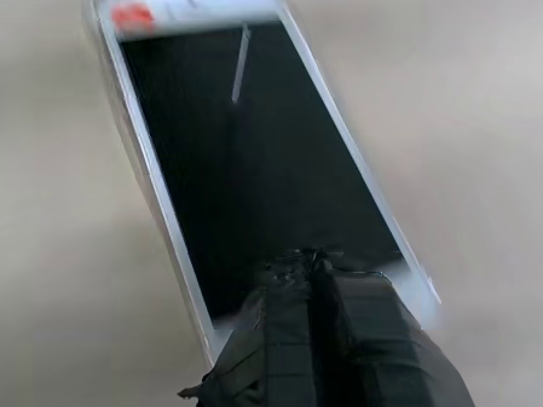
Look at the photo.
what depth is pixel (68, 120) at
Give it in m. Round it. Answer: 0.13m
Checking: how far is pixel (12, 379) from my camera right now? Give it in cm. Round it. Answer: 11cm
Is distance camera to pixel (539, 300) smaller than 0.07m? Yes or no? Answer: no
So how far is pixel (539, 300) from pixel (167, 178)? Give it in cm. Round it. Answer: 11cm
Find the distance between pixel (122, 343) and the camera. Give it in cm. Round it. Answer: 11cm
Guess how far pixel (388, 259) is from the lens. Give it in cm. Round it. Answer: 13cm
